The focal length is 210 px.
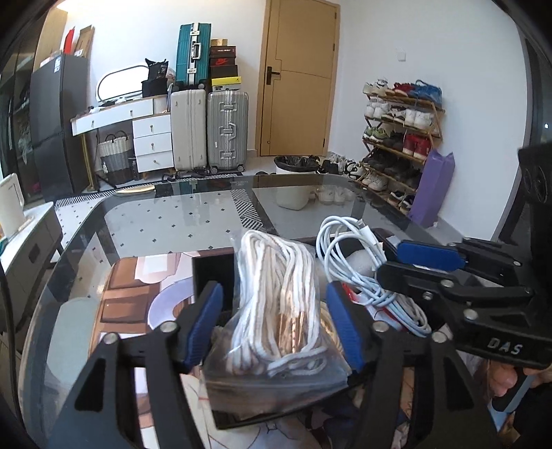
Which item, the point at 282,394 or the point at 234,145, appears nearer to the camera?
the point at 282,394

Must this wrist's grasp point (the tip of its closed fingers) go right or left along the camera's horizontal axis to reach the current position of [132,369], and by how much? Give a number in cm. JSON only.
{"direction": "left", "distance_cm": 5.6}

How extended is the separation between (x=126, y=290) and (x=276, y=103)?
2354mm

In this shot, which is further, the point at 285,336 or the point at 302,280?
the point at 302,280

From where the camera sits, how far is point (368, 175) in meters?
1.783

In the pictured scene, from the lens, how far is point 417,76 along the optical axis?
3.519 ft

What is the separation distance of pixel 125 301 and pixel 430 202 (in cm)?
155.8

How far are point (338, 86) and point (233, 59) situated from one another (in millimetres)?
1303

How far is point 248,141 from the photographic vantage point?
2198 millimetres

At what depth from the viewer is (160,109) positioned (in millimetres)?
1360

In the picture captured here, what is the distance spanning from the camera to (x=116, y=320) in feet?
0.517

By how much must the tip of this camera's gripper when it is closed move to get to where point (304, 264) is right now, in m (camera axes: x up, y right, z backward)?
(0.011, 0.020, -0.008)

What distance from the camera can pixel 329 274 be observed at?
159 millimetres

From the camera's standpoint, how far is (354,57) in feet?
5.309

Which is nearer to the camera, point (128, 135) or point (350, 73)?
point (128, 135)

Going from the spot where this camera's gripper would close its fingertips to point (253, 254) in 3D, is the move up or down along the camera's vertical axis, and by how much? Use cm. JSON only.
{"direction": "up", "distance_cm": 2.0}

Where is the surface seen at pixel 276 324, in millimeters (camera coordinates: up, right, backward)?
(-48, 1, -101)

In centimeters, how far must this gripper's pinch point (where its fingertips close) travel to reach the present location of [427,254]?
11.8

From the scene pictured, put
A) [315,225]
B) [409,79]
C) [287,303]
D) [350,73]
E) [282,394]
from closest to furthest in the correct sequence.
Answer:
[282,394], [287,303], [315,225], [409,79], [350,73]

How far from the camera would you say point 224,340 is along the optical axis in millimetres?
92

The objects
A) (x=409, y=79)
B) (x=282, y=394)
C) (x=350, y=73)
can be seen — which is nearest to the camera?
(x=282, y=394)

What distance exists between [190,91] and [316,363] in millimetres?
1841

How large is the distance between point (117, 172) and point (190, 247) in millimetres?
1888

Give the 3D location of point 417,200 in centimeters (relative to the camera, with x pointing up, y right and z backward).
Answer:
(20.2, 97.5, -120.5)

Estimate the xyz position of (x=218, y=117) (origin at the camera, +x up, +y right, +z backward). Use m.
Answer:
(0.923, -0.466, -1.525)

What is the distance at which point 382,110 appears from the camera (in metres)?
1.294
